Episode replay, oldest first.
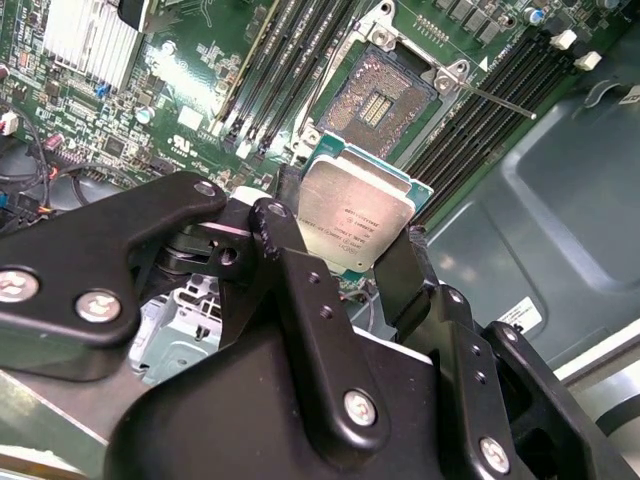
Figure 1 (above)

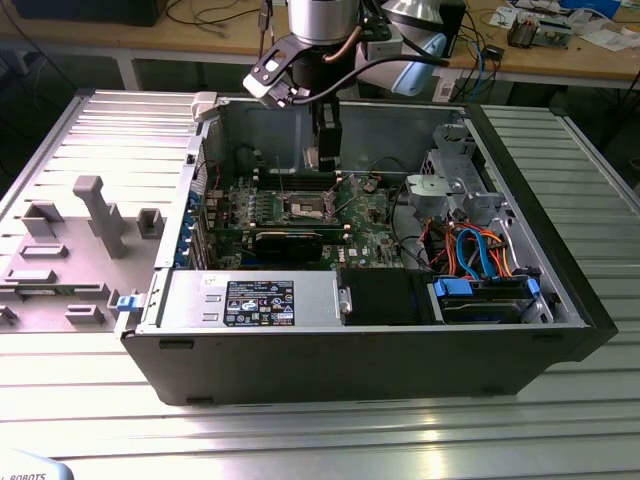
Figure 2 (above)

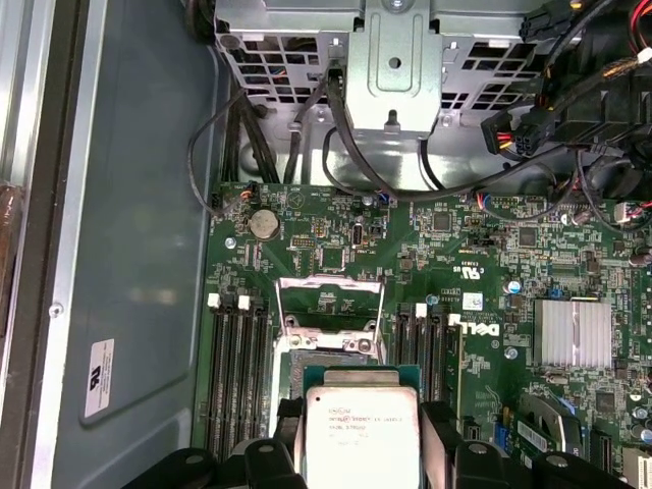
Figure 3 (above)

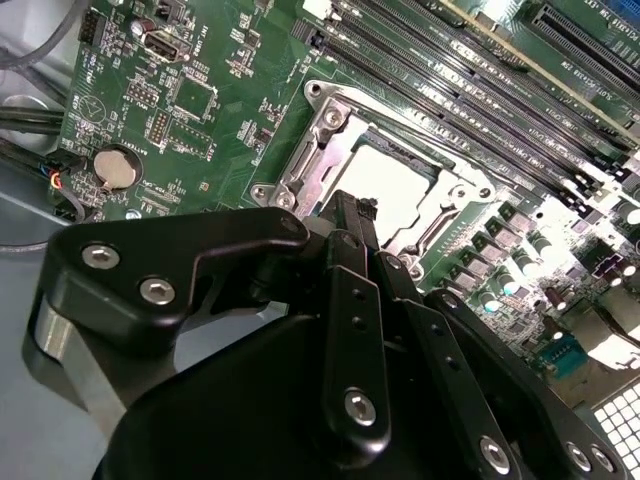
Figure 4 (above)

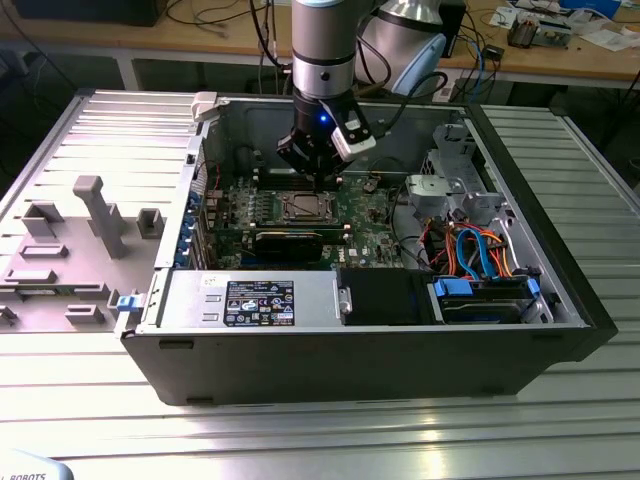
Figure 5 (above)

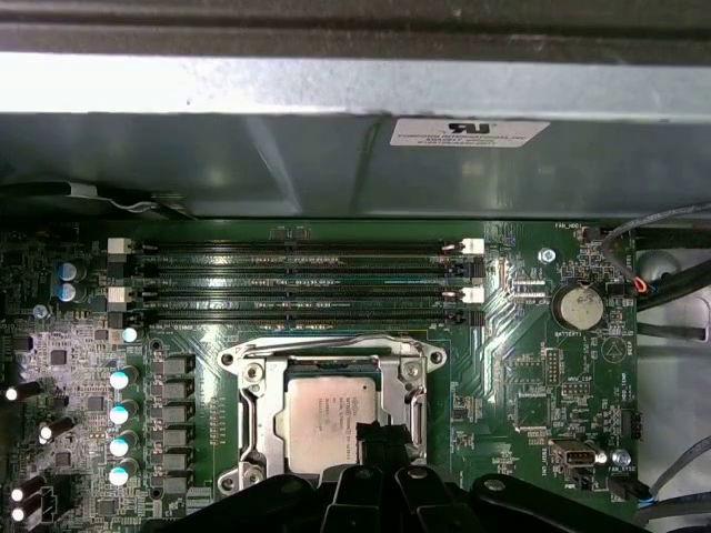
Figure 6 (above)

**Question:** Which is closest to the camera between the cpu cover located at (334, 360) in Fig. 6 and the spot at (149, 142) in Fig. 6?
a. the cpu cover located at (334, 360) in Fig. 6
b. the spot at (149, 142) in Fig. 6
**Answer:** b

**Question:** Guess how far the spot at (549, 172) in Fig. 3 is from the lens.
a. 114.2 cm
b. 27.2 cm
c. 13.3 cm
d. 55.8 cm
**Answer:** b

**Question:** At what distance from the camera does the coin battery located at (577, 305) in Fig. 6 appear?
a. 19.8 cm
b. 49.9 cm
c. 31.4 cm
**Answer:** a

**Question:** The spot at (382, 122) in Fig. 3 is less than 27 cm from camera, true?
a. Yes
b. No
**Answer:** a

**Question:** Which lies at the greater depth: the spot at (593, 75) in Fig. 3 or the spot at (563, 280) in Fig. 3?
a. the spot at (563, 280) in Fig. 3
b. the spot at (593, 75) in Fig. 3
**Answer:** a

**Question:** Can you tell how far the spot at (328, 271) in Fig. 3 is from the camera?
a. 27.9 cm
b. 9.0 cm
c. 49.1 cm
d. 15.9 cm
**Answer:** a

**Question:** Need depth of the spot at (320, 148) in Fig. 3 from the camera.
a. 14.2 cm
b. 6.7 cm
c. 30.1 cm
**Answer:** c

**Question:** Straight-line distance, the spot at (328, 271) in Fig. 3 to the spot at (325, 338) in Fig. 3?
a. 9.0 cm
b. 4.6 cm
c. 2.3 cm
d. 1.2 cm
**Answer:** b

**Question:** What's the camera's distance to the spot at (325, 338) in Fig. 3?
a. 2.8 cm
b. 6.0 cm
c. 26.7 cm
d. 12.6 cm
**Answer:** c

